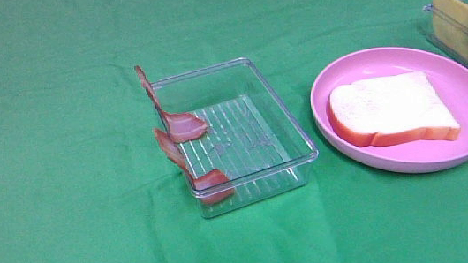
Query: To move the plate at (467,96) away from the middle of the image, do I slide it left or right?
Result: right
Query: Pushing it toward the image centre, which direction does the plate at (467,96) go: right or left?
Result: left
